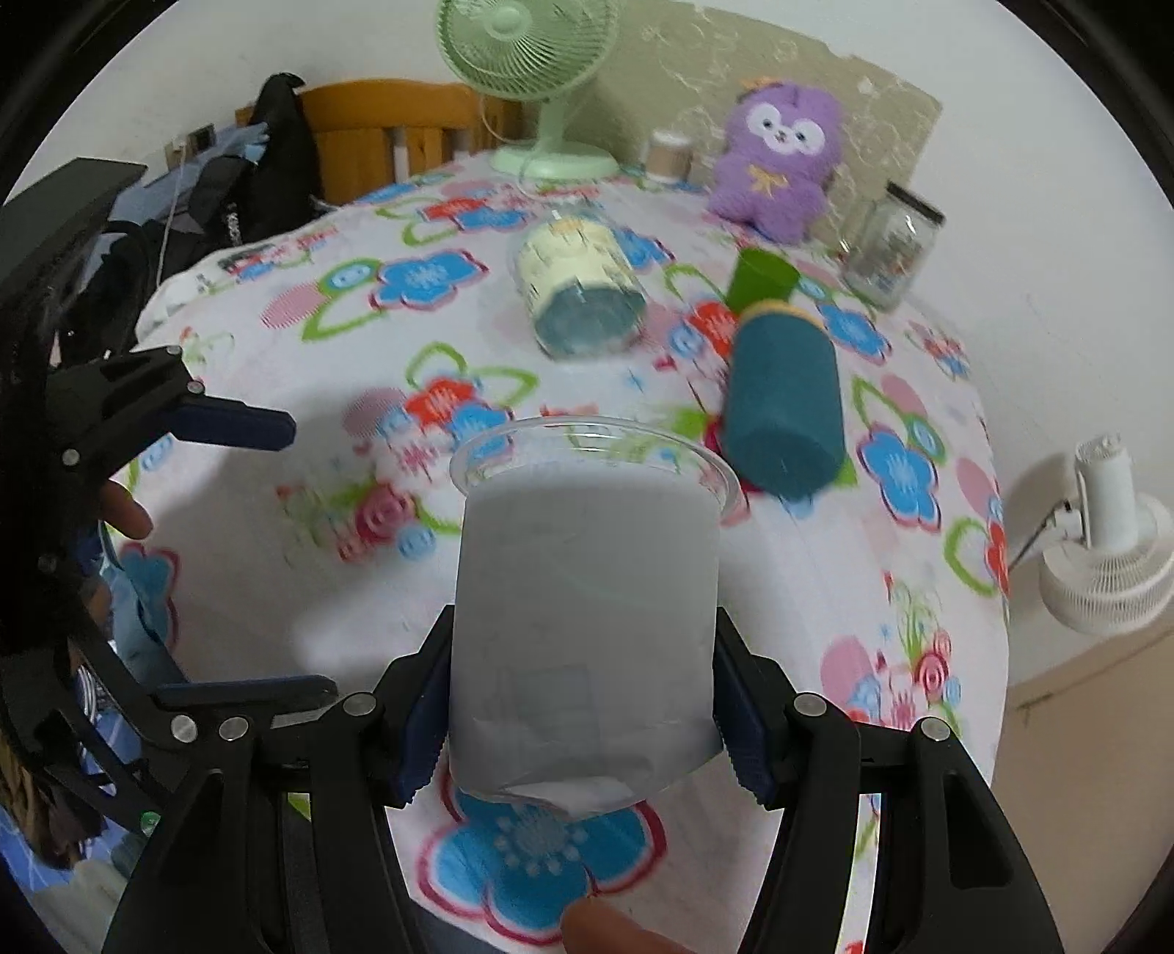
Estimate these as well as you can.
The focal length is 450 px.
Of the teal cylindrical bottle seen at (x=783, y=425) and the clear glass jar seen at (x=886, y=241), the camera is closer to the teal cylindrical bottle.
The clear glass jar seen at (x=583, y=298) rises 7 cm from the table.
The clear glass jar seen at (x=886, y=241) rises 12 cm from the table.
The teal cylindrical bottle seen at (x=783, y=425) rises 6 cm from the table.
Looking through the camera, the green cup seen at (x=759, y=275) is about 28 cm away.
